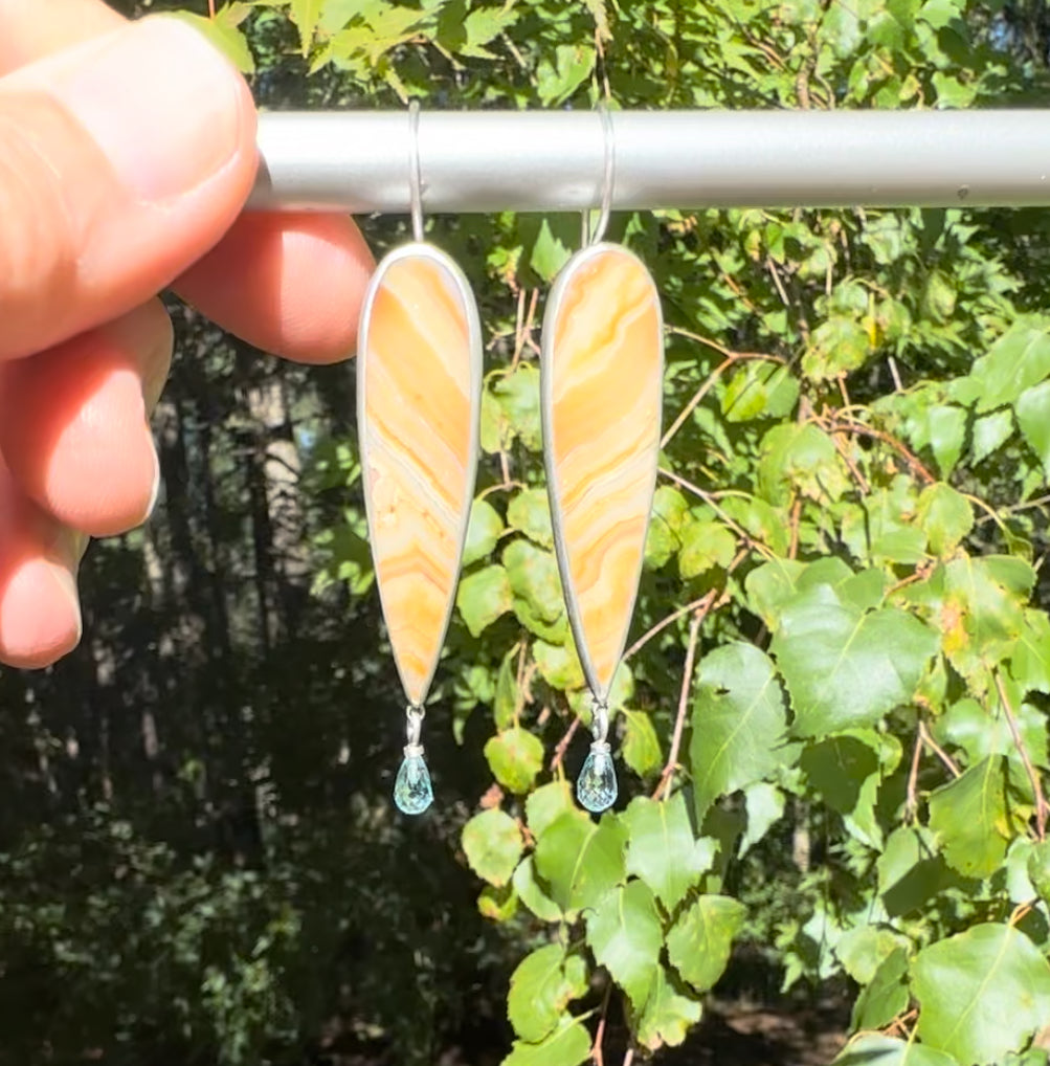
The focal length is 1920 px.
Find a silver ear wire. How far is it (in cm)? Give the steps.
Pixel: (415, 173)
Edges: (412, 101), (418, 241)
Size in pixels = √((418 − 412)² + (241 − 101)²) = 140 px
Actual size ≈ 1.4 cm
Depth = focal length × actual size / size in pixels = 1920 × 1.4 / 140 = 19.2 cm
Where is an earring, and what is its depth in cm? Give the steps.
Pixel: (416, 453)
Edges: (416, 107), (416, 811)
Size in pixels = 811 − 107 = 704 px
Actual size ≈ 7.1 cm
Depth = focal length × actual size / size in pixels = 1920 × 7.1 / 704 = 19.4 cm
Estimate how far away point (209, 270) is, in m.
0.23
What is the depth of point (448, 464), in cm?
19.4
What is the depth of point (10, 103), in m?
0.20
